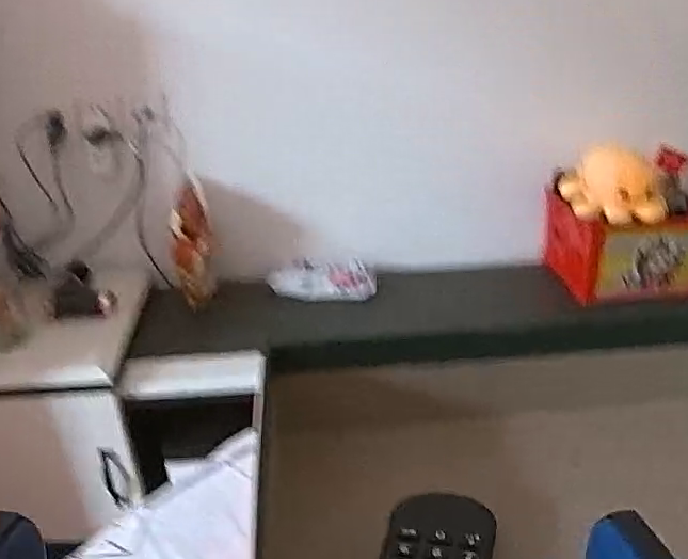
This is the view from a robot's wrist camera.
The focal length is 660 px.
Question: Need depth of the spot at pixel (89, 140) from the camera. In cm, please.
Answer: Somewhere near 113.1cm.

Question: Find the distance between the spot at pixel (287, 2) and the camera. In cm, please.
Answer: It's roughly 109.3cm from the lens.

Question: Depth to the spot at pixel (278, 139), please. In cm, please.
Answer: It's 118.5cm away.

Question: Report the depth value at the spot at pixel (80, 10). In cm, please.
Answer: That's 104.9cm.

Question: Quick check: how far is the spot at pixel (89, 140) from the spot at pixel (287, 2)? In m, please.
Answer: approx 0.437m

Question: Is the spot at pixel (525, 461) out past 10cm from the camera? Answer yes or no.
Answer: yes

